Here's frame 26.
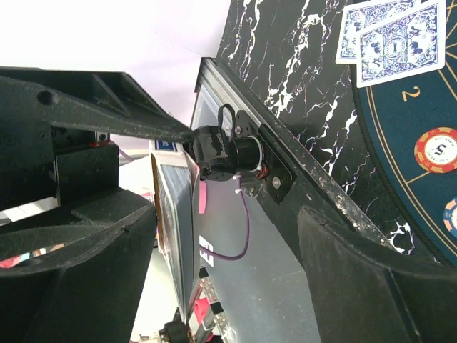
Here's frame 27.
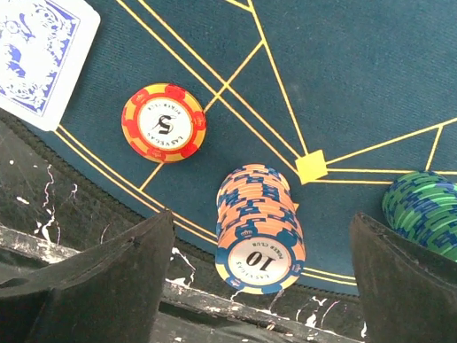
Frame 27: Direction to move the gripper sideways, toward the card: left.
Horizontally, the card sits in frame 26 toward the right.
